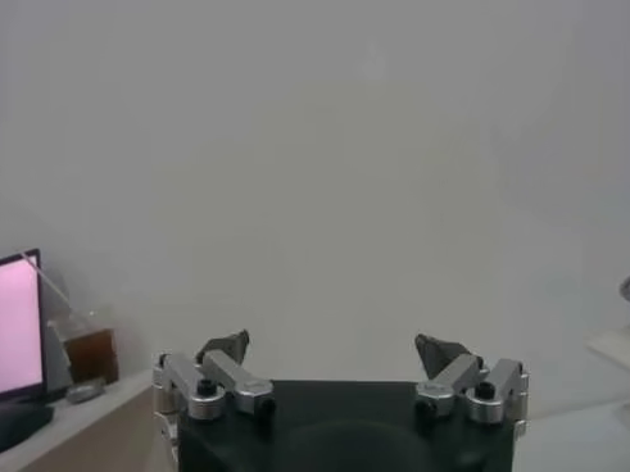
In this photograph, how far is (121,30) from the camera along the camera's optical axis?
0.717 meters

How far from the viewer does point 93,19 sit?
724mm

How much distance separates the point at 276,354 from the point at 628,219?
0.566 metres

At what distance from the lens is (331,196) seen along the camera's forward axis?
0.669m

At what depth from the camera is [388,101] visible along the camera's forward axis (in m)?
0.650

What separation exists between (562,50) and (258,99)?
0.461 meters

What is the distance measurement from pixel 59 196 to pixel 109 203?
0.325 ft

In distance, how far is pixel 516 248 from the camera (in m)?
0.626

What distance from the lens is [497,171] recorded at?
2.056 feet

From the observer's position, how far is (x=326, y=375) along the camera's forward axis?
679mm

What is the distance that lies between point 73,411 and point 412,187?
571 mm

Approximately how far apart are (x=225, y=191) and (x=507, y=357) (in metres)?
0.512

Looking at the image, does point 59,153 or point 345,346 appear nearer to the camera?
point 345,346

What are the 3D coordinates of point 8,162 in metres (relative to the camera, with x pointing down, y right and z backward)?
(-0.133, -0.554, -0.760)

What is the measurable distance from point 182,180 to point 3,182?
1.148 feet

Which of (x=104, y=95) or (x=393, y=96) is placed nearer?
(x=393, y=96)

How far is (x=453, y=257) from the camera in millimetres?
641

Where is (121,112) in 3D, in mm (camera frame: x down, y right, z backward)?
(-211, -332, -722)

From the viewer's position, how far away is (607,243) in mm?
605

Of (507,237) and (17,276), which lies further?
(17,276)

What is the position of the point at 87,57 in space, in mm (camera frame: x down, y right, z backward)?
(-309, -393, -728)
